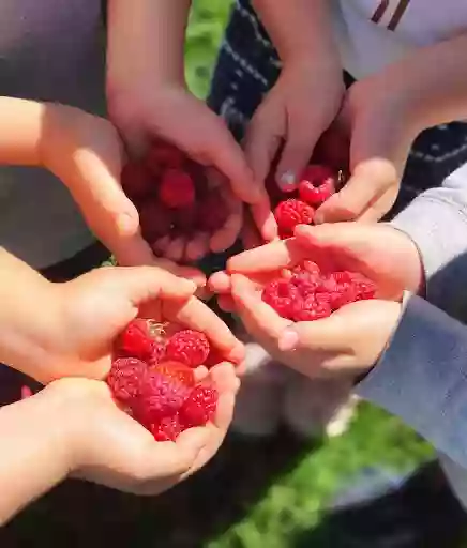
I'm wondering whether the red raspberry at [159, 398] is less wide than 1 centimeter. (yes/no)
no

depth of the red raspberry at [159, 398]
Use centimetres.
65.1 centimeters

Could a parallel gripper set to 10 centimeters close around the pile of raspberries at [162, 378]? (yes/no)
yes

